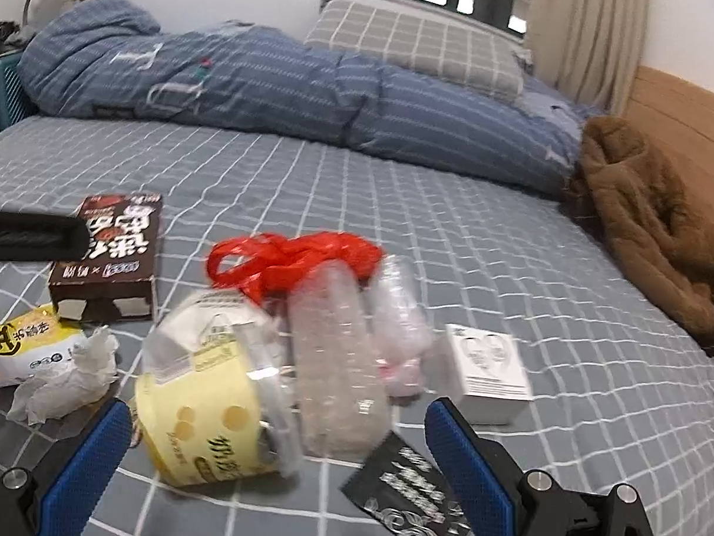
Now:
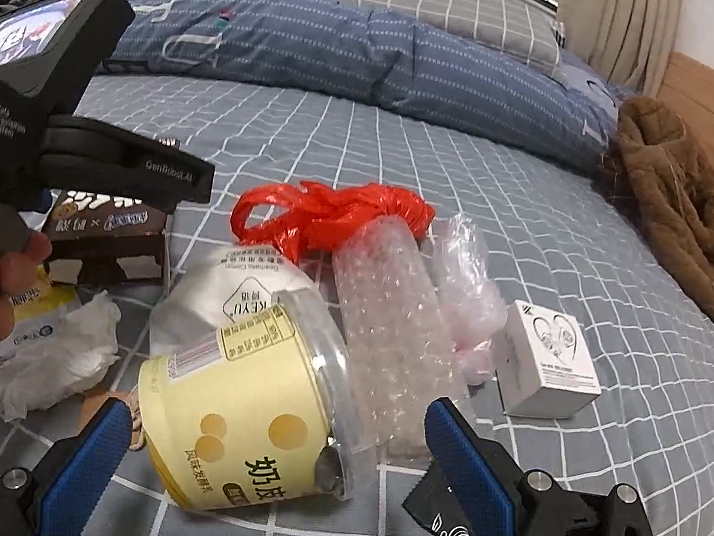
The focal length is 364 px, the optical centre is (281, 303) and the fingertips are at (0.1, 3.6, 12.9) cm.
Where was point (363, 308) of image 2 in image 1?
[307, 336]
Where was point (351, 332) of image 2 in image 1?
[298, 354]
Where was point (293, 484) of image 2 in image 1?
[243, 459]
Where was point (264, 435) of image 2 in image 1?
[220, 420]
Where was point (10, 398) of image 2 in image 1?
[32, 408]
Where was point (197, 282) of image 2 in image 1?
[178, 319]
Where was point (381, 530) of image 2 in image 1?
[322, 508]
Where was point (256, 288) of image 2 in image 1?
[223, 322]
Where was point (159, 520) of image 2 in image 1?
[150, 498]
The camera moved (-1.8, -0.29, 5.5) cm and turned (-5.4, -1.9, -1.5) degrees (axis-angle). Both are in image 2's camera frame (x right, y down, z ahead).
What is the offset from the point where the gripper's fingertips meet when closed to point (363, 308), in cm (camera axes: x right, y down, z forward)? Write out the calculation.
In image 1: (307, 336)
Lens distortion: small
Corrected for the turn = (307, 336) rotated by (5.4, 1.9, 1.5) degrees = (319, 302)
Parallax in x = 319 - 363 = -44 px
Pixels from centre = 319 - 281 = 38 px
Depth = (focal length × move right - pixels from centre × move ahead) / parallax = (364 × (-1.8) - 38 × 5.5) / (-44) = (-655.2 - 209) / (-44) = -864.2 / (-44) = 19.6 cm
Right of the camera = (x - centre x) × depth / focal length = (363 - 281) × 19.6 / 364 = 4.4 cm
Down from the camera = (y - centre y) × depth / focal length = (308 - 303) × 19.6 / 364 = 0.3 cm
From the fingertips = (right, down, depth) - fingertips = (4.4, 0.3, 19.6) - (0.1, 3.6, 12.9) = (4.3, -3.3, 6.7) cm
Between the fingers? no
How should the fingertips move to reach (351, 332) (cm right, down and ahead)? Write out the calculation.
In image 1: (298, 354)
Lens distortion: small
Corrected for the turn = (298, 354) rotated by (5.4, 1.9, 1.5) degrees = (309, 320)
Parallax in x = 309 - 351 = -42 px
Pixels from centre = 309 - 281 = 28 px
Depth = (focal length × move right - pixels from centre × move ahead) / parallax = (364 × (-1.8) - 28 × 5.5) / (-42) = (-655.2 - 154) / (-42) = -809.2 / (-42) = 19.3 cm
Right of the camera = (x - centre x) × depth / focal length = (351 - 281) × 19.3 / 364 = 3.7 cm
Down from the camera = (y - centre y) × depth / focal length = (332 - 303) × 19.3 / 364 = 1.5 cm
From the fingertips = (right, down, depth) - fingertips = (3.7, 1.5, 19.3) - (0.1, 3.6, 12.9) = (3.6, -2.1, 6.4) cm
Between the fingers? no
